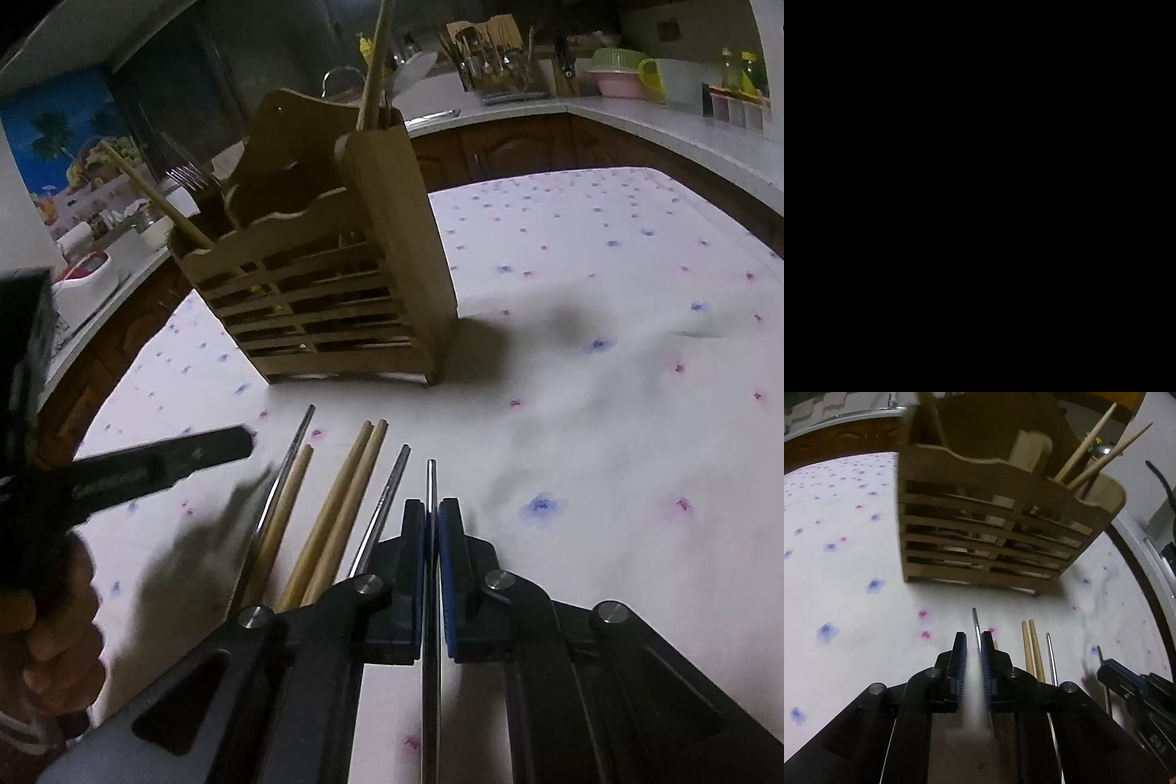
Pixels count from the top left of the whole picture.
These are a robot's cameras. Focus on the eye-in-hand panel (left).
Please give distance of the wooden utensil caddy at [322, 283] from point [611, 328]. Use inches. 6.4 in.
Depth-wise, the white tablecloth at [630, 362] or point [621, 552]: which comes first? Point [621, 552].
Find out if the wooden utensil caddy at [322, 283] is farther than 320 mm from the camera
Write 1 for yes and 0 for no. 0
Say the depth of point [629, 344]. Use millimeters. 173 mm.
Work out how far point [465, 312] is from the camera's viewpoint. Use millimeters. 246 mm.
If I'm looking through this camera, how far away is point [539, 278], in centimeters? 24.4 cm.
